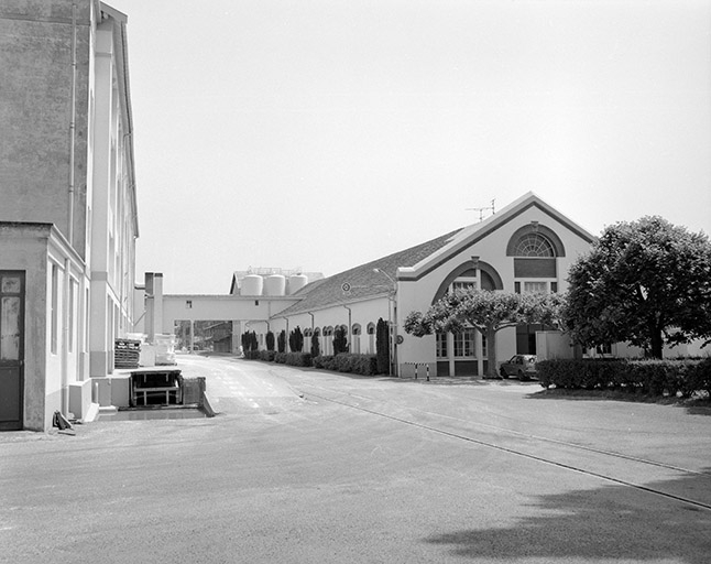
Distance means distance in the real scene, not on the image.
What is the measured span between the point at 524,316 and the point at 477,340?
561 centimetres

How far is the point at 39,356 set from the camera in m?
14.4

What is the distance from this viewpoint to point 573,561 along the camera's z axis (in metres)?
6.02

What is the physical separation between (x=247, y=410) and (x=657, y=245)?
14.2 m

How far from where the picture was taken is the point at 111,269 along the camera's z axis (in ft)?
92.5

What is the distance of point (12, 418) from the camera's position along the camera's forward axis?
566 inches

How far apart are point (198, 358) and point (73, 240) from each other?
46292 mm

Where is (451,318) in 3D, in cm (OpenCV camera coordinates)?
(450, 172, 3550)

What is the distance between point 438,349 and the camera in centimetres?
4012

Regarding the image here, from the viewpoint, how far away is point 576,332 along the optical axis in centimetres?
2612

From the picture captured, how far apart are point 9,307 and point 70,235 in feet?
20.2

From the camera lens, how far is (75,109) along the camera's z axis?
2067cm

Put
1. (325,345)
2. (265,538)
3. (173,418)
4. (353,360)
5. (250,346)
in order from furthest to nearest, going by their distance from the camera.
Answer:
(250,346) → (325,345) → (353,360) → (173,418) → (265,538)

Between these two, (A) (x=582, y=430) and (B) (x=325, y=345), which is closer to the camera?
(A) (x=582, y=430)

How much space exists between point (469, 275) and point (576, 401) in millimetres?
18784

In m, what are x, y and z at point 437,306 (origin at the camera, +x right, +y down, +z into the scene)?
(3.99, 1.21, 36.94)

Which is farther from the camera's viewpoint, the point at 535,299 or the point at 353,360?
the point at 353,360

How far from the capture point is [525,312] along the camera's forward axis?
115 ft

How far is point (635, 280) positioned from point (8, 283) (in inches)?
738

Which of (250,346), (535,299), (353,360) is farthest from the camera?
(250,346)

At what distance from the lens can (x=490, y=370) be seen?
36.9m

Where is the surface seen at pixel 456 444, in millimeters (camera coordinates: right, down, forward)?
(1780, 2869, 13414)
